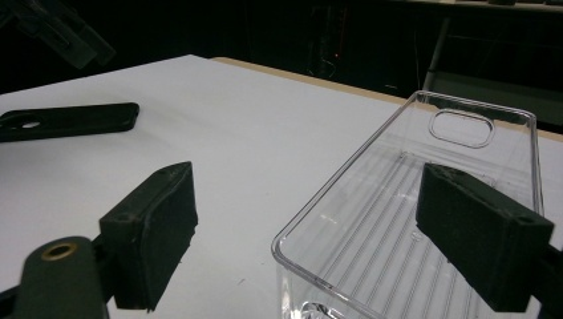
Operator: How far does point <483, 214> lie from the point of view of this shot? Round it.
Robot: 7 cm
Operator: Which one is less deep in the scene, point <267, 192> or point <63, 114>?
Robot: point <267, 192>
Operator: In this picture, how far from the camera is point <318, 91>? Round it.
Robot: 50 cm
Operator: How far is point <219, 212> away from point <63, 114>? Round it.
Robot: 29 cm
